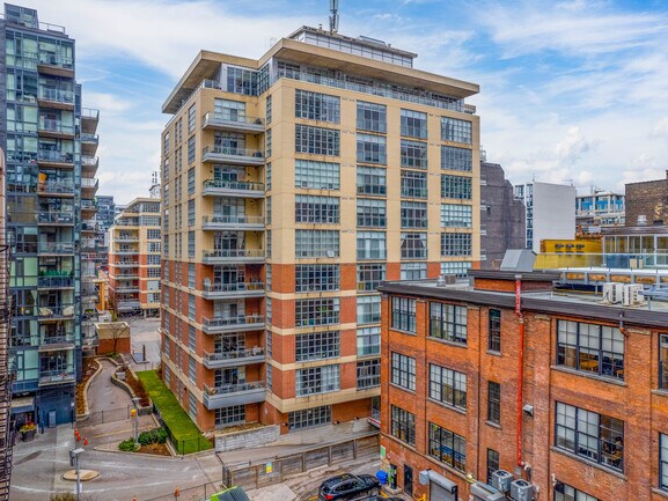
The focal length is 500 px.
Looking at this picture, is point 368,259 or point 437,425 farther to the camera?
point 368,259

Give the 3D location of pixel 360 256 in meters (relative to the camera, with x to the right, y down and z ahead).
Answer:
(2.27, 0.48, 42.22)

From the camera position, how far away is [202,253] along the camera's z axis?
4036 cm

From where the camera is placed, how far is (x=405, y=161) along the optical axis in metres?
44.5

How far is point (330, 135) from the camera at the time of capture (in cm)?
4072

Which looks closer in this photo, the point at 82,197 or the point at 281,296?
the point at 281,296

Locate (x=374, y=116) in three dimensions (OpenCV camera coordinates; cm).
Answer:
(351, -1161, 4289)

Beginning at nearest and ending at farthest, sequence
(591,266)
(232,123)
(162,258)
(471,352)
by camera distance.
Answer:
(471,352)
(591,266)
(232,123)
(162,258)

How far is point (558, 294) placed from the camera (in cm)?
2638

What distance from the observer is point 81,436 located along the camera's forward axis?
40397 mm

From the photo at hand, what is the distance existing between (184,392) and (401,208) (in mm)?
25705

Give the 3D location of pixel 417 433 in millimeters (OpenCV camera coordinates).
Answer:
(4991, 10932, 29658)

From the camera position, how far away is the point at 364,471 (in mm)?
34416

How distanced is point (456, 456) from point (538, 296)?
9804 mm

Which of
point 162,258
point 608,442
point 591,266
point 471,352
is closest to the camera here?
point 608,442

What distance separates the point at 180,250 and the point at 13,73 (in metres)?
20.1

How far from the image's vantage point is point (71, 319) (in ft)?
145

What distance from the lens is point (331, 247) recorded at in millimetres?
40693

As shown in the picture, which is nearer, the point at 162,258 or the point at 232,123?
the point at 232,123

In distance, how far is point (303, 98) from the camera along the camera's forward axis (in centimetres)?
3947

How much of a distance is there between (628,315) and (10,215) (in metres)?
45.6

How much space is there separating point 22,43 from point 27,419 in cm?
3148

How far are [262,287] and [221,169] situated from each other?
34.5 feet
